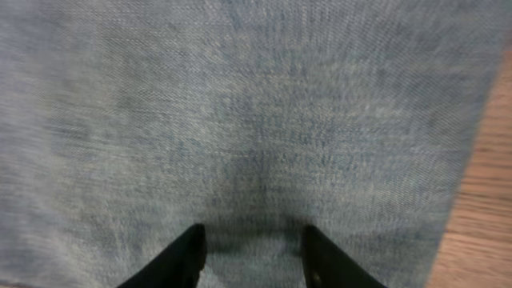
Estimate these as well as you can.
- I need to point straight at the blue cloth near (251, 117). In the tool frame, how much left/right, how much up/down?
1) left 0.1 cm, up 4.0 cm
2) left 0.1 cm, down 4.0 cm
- 1)
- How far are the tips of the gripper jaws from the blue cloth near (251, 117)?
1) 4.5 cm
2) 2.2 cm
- 1)
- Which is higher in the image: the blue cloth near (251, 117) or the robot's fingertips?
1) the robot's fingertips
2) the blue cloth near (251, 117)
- 2)
